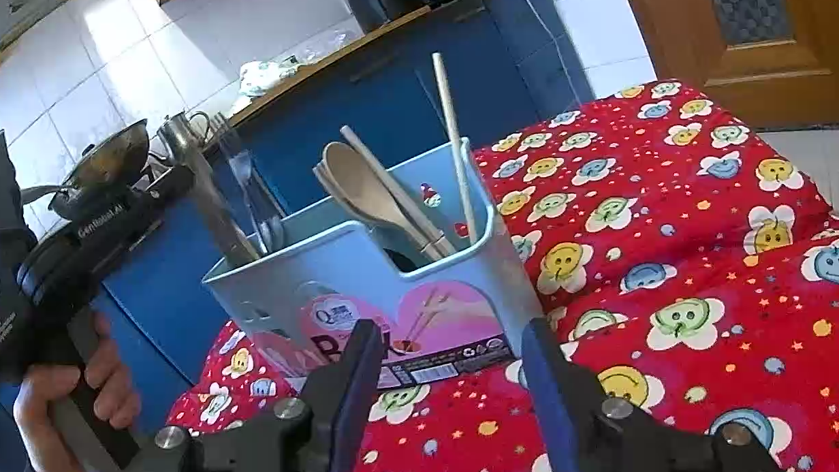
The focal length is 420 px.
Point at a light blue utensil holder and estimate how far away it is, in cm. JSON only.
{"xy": [457, 315], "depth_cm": 20.8}
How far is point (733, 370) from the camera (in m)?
0.14
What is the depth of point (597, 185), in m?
0.31
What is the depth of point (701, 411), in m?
0.13
